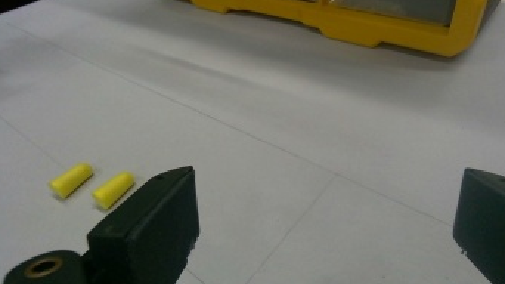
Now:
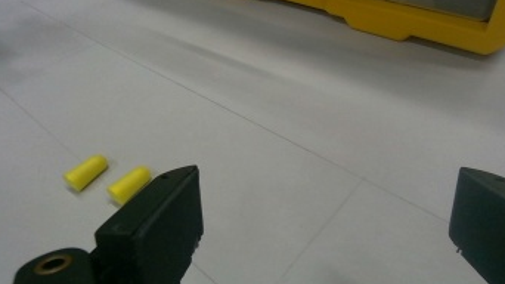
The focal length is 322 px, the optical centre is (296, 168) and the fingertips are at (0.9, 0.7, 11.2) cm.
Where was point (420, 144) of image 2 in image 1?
[393, 142]
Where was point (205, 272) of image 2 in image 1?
[195, 274]
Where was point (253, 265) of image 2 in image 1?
[241, 264]
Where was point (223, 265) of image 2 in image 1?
[212, 265]
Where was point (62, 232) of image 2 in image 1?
[49, 238]
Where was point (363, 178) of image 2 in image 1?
[349, 178]
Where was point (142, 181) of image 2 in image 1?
[126, 186]
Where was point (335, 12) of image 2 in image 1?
[311, 23]
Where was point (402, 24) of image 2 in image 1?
[373, 31]
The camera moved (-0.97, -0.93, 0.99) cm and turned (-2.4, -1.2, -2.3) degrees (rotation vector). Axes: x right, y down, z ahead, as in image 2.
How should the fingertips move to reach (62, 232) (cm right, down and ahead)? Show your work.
In image 1: (49, 238)
Lens distortion: small
With the camera's turn undone = (49, 238) rotated by (2.4, 1.2, 2.3) degrees = (59, 213)
Shift in y = 213 - 232 = -19 px
Pixels from centre = 213 - 168 = 45 px
Depth = (focal length * move down - pixels from centre * move ahead) / shift = (322 * (-0.93) - 45 * 0.99) / (-19) = (-299.46 - 44.55) / (-19) = -344.01 / (-19) = 18.1 cm
Right of the camera ≈ -13.3 cm
Down from the camera ≈ 3.7 cm
Offset = (right, down, depth) - fingertips = (-13.3, 3.7, 18.1) - (0.9, 0.7, 11.2) = (-14.2, 3.0, 6.9) cm
If I closed now, would that point be between the fingertips? no
